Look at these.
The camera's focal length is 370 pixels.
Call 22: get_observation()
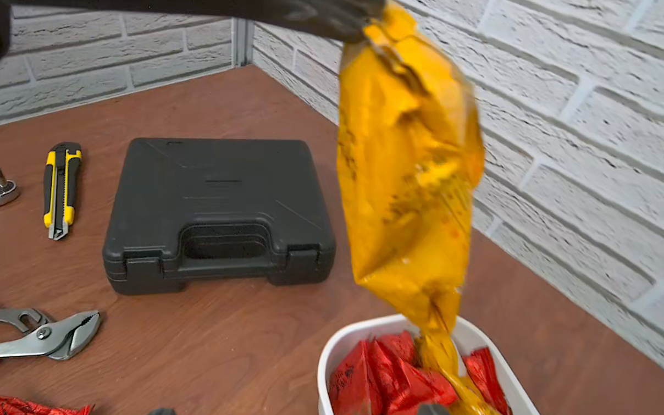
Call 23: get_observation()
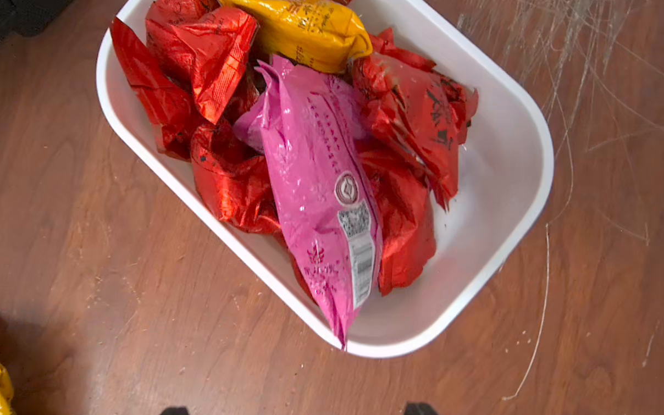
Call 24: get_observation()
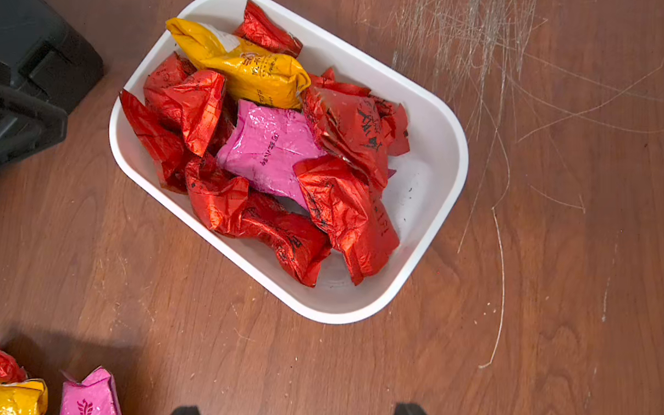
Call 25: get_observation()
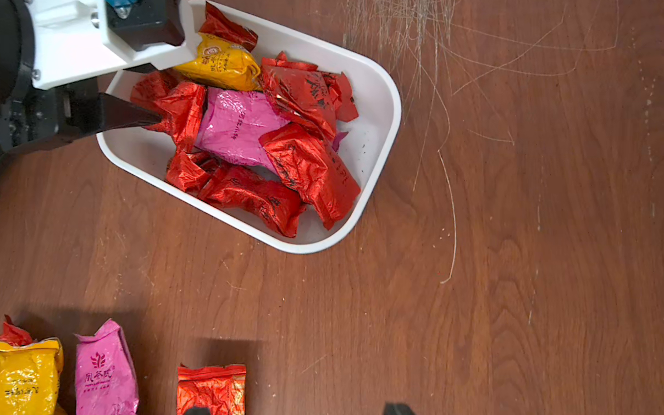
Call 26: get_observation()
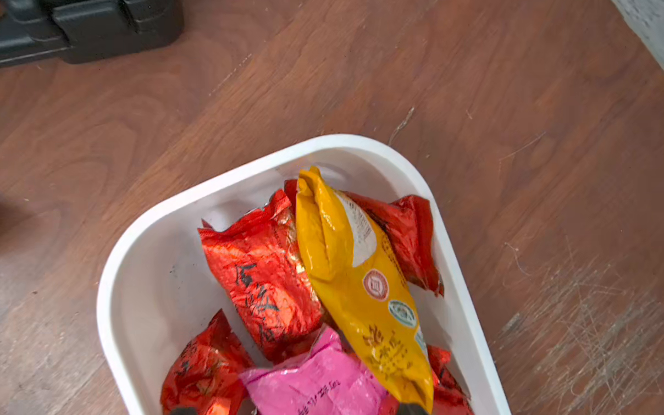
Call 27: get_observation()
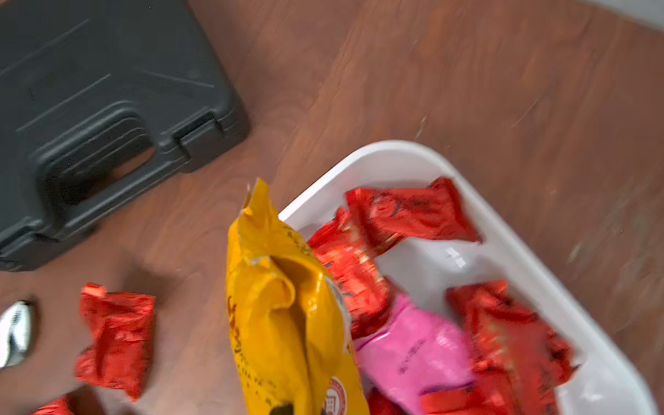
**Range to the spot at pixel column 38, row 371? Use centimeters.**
around 28.7 cm

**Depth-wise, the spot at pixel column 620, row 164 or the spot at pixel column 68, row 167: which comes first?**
the spot at pixel column 68, row 167

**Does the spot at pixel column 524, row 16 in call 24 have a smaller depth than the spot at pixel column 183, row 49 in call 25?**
nope

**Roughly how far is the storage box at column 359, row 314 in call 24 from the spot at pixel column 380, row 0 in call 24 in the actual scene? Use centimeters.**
around 27.5 cm

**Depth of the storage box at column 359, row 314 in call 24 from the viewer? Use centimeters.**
around 22.7 cm

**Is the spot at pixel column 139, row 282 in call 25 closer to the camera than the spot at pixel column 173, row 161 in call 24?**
nope

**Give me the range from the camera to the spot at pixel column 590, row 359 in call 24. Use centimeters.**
around 28.5 cm

